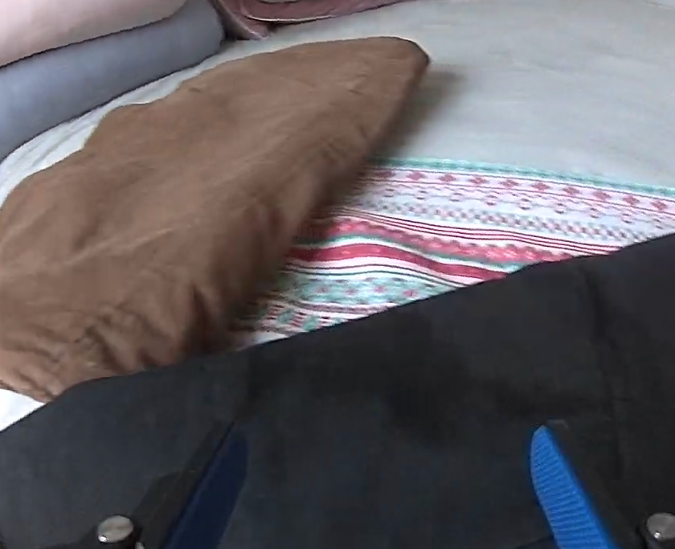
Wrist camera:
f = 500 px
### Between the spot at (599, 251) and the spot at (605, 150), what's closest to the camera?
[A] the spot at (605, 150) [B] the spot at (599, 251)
B

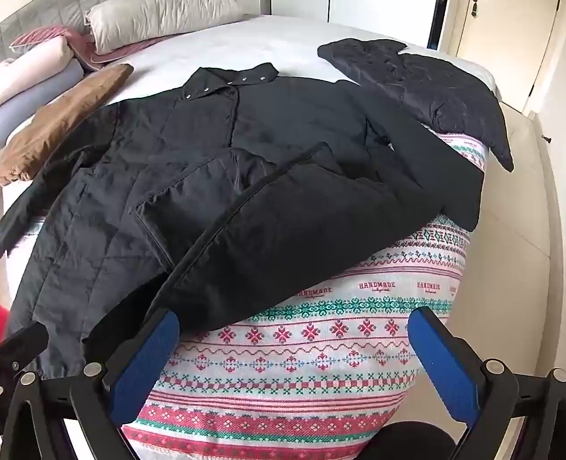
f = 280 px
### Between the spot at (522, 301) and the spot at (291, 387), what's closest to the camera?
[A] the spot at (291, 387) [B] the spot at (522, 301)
A

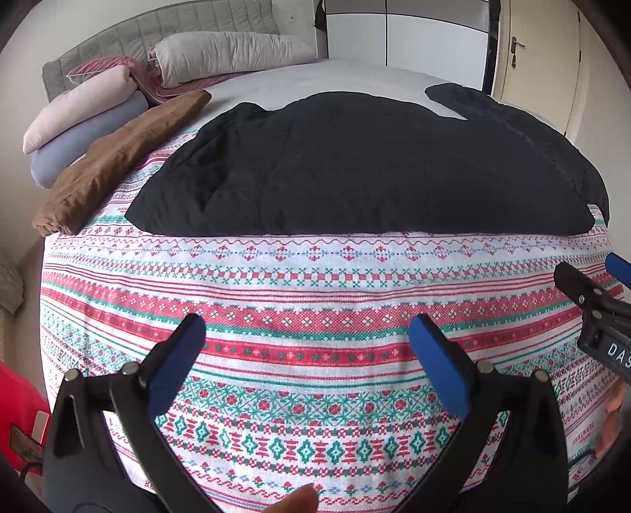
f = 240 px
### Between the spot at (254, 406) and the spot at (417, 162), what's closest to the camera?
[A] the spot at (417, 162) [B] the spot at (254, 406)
B

